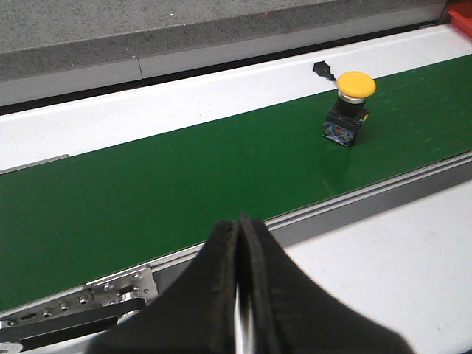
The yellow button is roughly 3.5cm across.
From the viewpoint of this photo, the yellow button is 35.4cm away.
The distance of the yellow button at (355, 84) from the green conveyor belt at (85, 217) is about 28.8cm.
